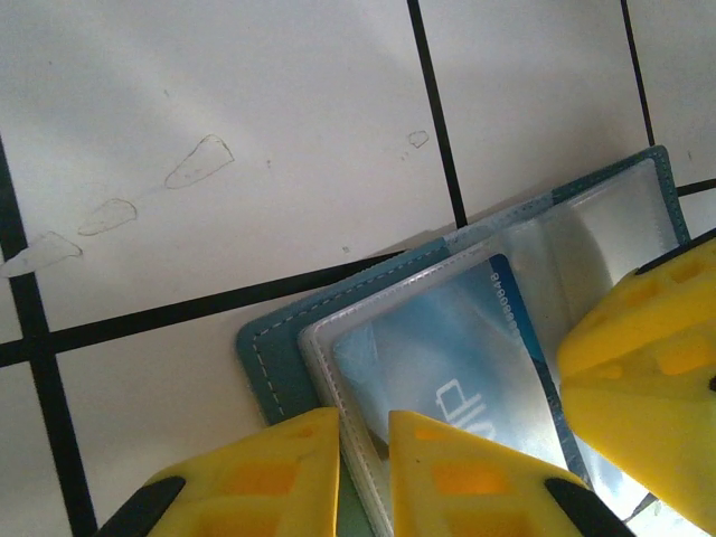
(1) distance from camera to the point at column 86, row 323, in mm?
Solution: 81
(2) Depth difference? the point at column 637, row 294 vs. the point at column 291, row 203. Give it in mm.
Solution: 20
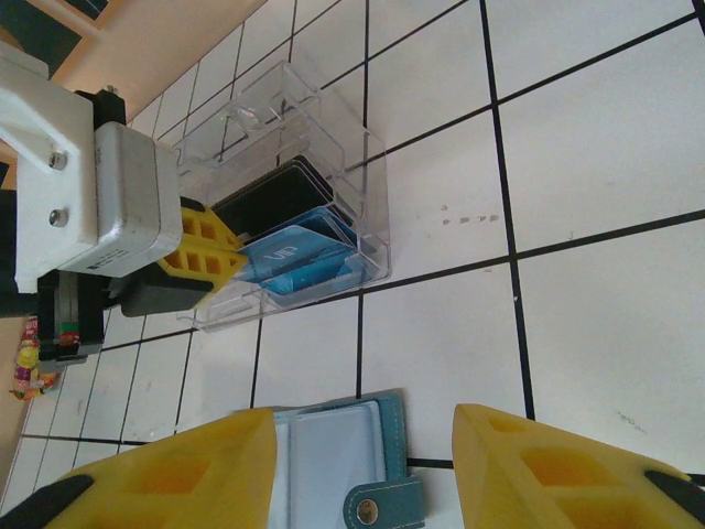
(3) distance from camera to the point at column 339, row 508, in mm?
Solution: 235
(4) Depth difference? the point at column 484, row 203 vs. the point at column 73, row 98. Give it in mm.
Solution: 107
